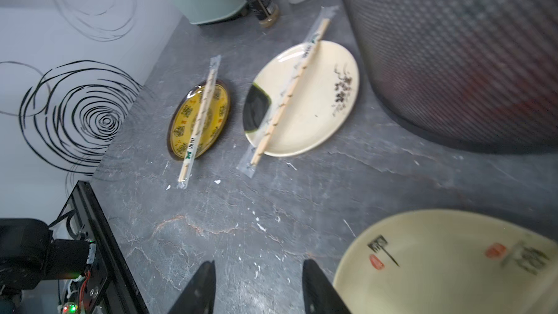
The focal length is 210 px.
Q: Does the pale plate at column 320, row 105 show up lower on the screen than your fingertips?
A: No.
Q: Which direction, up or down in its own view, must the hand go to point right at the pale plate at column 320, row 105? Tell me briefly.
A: Needs to go up.
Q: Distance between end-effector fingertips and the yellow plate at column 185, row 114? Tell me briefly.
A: The yellow plate at column 185, row 114 is 36.3 cm away.
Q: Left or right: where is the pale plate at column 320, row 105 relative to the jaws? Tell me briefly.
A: Right, no doubt.
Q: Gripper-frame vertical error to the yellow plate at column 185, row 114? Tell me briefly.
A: Go 3.6 cm down.
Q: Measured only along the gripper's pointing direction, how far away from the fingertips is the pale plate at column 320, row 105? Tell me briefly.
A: 18.2 cm more.
